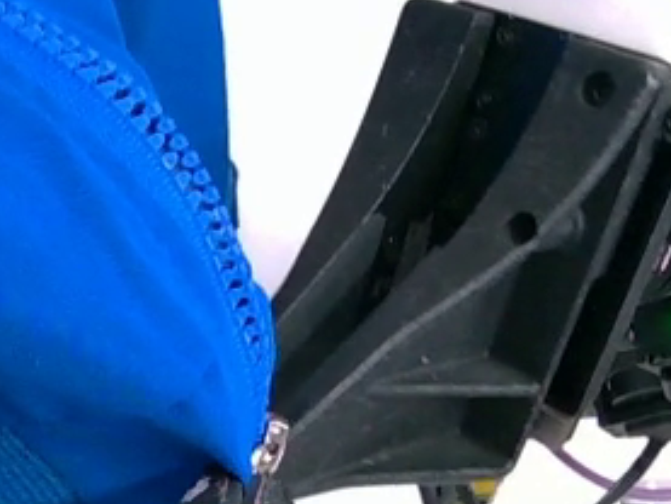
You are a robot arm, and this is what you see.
Let me know the depth of the point at <98, 284>.
(A) 13.3 centimeters (B) 7.2 centimeters
=> A
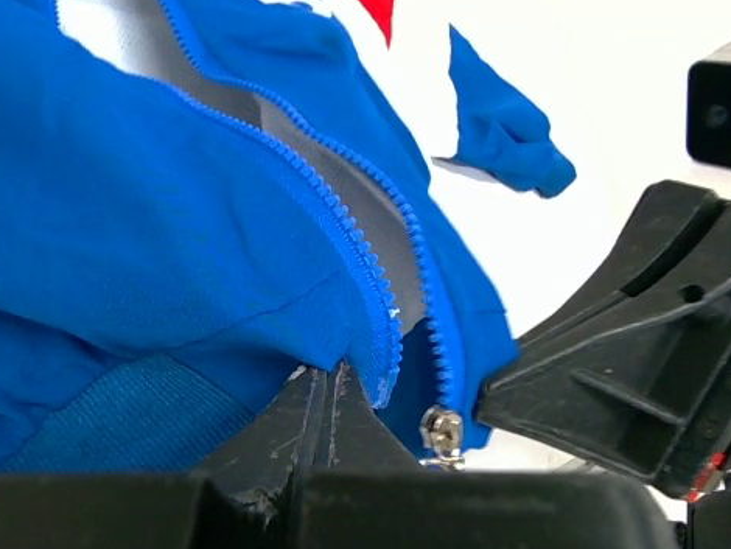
Let me know the depth of the point at <409, 199>.
(A) 18.9 centimeters (B) 27.7 centimeters
=> A
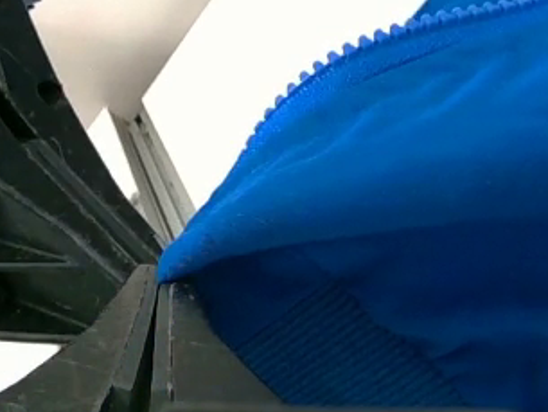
Let me know the depth of the point at <248, 267>.
(A) 6.5 centimeters (B) 14.2 centimeters
=> B
